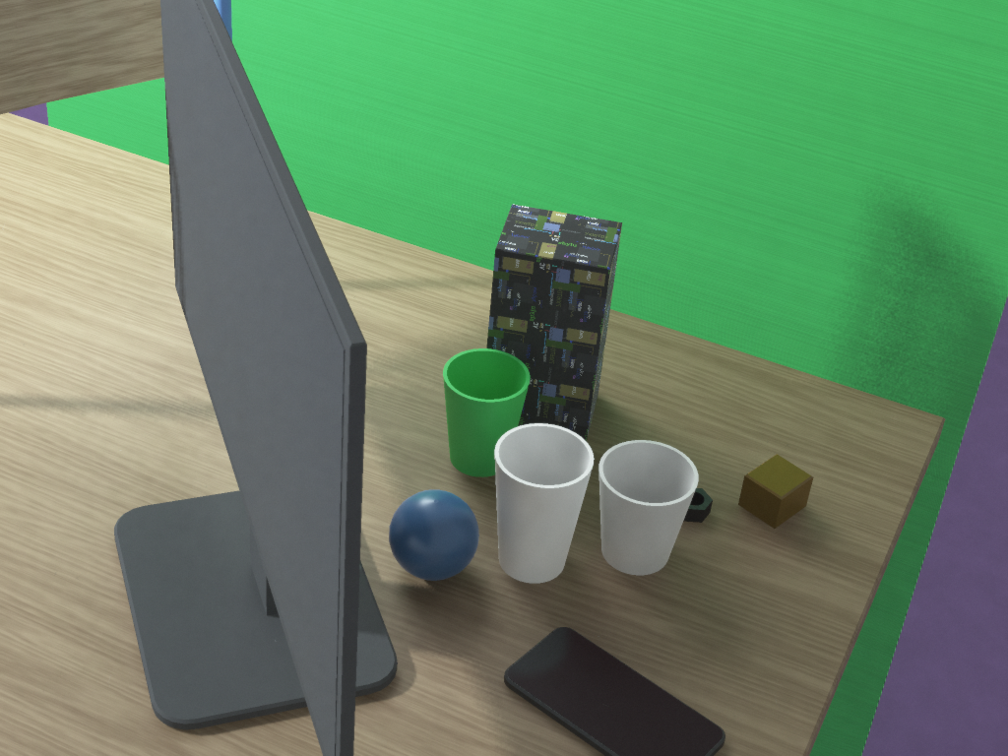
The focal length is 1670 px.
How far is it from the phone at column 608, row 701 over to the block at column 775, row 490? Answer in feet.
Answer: 0.8
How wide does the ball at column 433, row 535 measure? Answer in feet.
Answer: 0.2
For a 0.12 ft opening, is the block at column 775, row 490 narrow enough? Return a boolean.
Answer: False
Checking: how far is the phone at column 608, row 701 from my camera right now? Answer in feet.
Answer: 3.8
